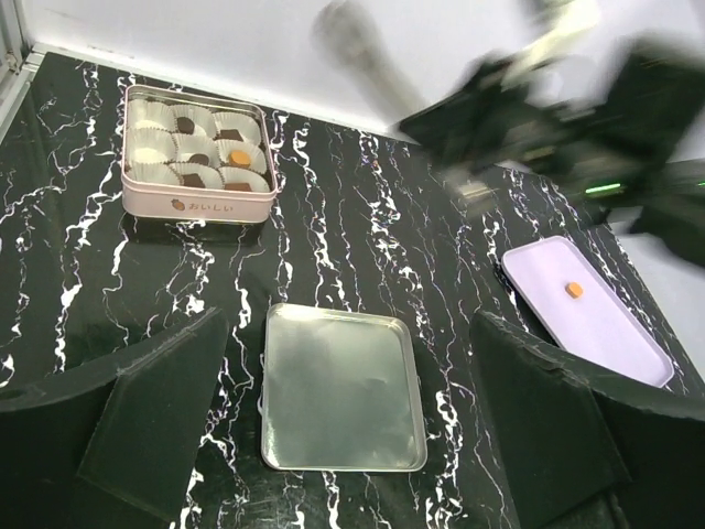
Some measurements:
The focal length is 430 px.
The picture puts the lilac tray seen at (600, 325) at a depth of 0.734 m.
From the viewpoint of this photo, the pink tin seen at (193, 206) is 0.526 m away.
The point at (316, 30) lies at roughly 0.672 m from the camera.
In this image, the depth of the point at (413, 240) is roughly 0.681 m.
